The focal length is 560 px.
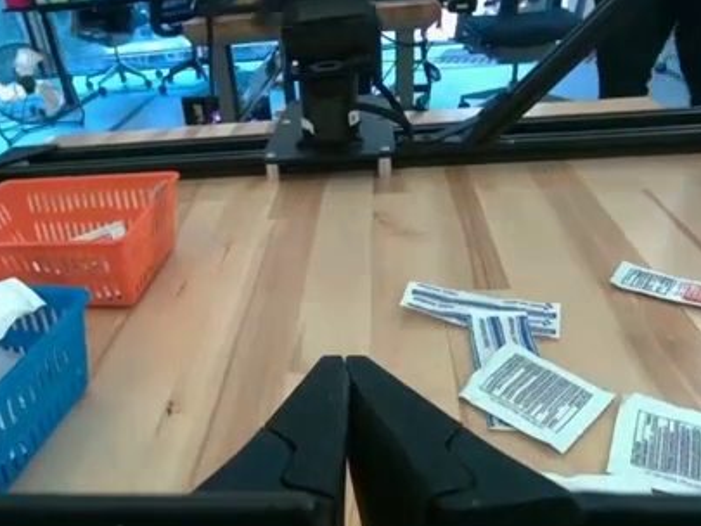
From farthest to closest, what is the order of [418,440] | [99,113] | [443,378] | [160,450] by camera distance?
1. [99,113]
2. [443,378]
3. [160,450]
4. [418,440]

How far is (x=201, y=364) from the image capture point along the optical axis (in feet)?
1.045

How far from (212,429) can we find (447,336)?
0.471 feet

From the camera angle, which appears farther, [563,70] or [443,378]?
[563,70]

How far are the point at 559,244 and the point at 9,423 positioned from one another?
14.28 inches

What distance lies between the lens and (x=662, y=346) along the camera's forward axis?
31.5 cm

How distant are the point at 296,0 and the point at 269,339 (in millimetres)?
309

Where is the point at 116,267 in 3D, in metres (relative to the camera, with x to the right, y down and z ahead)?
(-0.151, 0.003, 0.350)

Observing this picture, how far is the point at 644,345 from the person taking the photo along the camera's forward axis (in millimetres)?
317

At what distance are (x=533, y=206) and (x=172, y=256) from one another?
29.6cm

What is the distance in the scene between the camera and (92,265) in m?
0.348

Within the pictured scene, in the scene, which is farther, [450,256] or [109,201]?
[109,201]

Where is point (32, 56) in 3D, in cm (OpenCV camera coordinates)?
(-200.1, -130.2, 337.6)

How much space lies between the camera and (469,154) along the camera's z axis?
0.558 meters

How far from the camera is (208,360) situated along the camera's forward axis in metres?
0.321

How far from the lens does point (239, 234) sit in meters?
0.464

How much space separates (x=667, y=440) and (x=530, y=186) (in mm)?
292

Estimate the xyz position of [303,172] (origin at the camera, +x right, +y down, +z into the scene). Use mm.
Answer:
(-48, -90, 563)

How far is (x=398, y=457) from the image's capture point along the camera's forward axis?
0.070 m

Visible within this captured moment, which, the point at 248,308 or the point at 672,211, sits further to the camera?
the point at 672,211

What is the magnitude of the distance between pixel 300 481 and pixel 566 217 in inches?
17.17

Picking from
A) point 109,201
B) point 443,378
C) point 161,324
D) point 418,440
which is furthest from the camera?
point 109,201

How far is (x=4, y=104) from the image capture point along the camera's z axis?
136.40 inches
